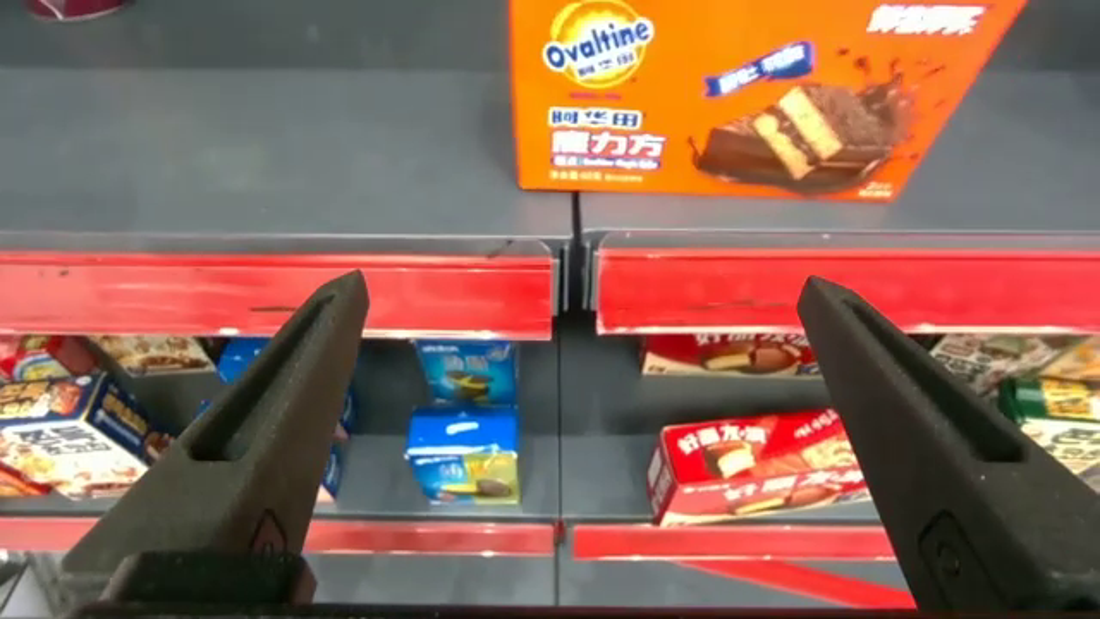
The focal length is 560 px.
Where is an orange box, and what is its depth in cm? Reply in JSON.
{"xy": [739, 95], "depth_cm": 23.6}
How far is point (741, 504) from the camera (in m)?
0.549
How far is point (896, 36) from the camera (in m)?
0.212
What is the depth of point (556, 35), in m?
0.223
